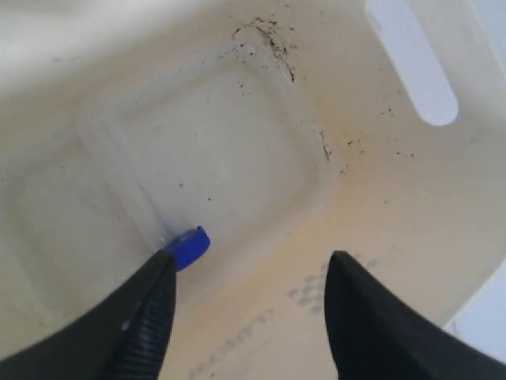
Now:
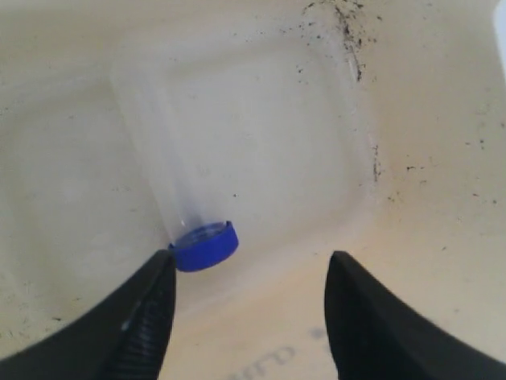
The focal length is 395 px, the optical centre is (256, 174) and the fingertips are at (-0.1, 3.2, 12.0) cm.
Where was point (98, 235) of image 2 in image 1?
[101, 259]
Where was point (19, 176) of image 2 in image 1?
[29, 223]
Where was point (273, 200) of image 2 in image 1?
[243, 197]
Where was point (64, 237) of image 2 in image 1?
[75, 266]
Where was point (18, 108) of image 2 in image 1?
[16, 170]
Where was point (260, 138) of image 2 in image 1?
[220, 148]
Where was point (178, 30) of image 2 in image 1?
[132, 78]
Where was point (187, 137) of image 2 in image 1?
[157, 162]
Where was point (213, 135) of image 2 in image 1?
[179, 155]
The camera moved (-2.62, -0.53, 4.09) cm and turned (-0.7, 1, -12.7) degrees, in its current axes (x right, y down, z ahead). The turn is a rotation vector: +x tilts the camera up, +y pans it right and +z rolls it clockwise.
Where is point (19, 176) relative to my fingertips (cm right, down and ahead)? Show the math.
Same point in image 1: (29, 223)
Lens distortion: small
Corrected for the turn = (29, 223) rotated by (0.7, -1, 12.7) degrees = (15, 166)
Parallax in y = 166 − 176 = -10 px
Pixels from centre = 166 − 174 = -8 px
Depth = (focal length × move down − pixels from centre × move ahead) / parallax = (395 × (-0.53) − (-8) × 4.09) / (-10) = (-209.35 − (-32.72)) / (-10) = -176.63 / (-10) = 17.7 cm
Right of the camera ≈ -10.5 cm
Down from the camera ≈ 0.1 cm
Offset = (right, down, depth) − fingertips = (-10.5, 0.1, 17.7) − (-0.1, 3.2, 12.0) = (-10.4, -3.1, 5.7) cm
Between the fingers? no
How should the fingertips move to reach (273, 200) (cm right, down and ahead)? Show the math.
Same point in image 1: (243, 197)
Lens distortion: small
Corrected for the turn = (243, 197) rotated by (0.7, -1, 12.7) degrees = (232, 188)
Parallax in x = 232 − 273 = -41 px
Pixels from centre = 232 − 256 = -24 px
Depth = (focal length × move right − pixels from centre × move ahead) / parallax = (395 × (-2.62) − (-24) × 4.09) / (-41) = (-1034.9 − (-98.16)) / (-41) = -936.74 / (-41) = 22.8 cm
Right of the camera = (x − centre x) × depth / focal length = (273 − 256) × 22.8 / 395 = 1.0 cm
Down from the camera = (y − centre y) × depth / focal length = (200 − 174) × 22.8 / 395 = 1.5 cm
Offset = (right, down, depth) − fingertips = (1.0, 1.5, 22.8) − (-0.1, 3.2, 12.0) = (1.1, -1.7, 10.8) cm
Between the fingers? no
